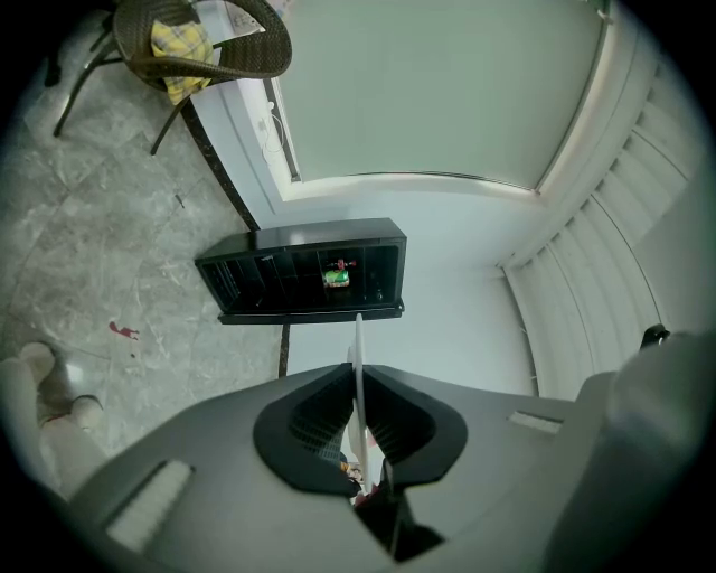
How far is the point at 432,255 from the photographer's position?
61.83 inches

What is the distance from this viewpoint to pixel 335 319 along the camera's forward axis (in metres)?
0.82

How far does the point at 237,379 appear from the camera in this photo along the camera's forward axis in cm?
89.8

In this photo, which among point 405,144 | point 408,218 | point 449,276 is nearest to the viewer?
point 405,144

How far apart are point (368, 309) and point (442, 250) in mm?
1096

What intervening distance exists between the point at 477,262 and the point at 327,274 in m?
1.77

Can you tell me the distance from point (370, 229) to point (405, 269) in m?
1.12

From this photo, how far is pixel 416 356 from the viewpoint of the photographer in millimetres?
1455

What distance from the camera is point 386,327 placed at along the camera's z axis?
62.74 inches

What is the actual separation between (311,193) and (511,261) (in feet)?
7.51

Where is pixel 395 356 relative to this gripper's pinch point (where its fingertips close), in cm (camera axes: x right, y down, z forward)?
(33.3, 62.7, 135.8)

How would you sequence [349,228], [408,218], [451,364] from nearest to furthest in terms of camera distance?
[349,228], [408,218], [451,364]

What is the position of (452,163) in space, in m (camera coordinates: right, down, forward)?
(0.666, -0.845, 0.962)

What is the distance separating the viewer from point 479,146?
0.81m

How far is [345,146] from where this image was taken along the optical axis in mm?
876

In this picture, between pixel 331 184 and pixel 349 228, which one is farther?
pixel 331 184

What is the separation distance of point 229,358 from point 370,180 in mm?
1490

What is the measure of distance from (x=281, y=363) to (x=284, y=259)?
1141mm

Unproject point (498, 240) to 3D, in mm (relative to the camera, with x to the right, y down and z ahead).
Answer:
(1399, -429, 1383)

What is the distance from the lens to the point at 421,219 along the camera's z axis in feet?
3.84

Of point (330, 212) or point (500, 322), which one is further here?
point (500, 322)

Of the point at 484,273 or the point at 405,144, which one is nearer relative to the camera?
the point at 405,144

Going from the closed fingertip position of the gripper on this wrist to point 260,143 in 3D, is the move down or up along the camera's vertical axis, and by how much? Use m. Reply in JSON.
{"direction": "up", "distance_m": 0.793}

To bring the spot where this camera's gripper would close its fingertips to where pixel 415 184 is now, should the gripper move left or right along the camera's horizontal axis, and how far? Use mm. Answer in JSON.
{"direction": "right", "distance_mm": 375}

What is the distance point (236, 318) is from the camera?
81.8 cm

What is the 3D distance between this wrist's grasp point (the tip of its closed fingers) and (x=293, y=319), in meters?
0.80

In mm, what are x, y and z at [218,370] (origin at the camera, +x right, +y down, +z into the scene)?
(-816, 516, 754)
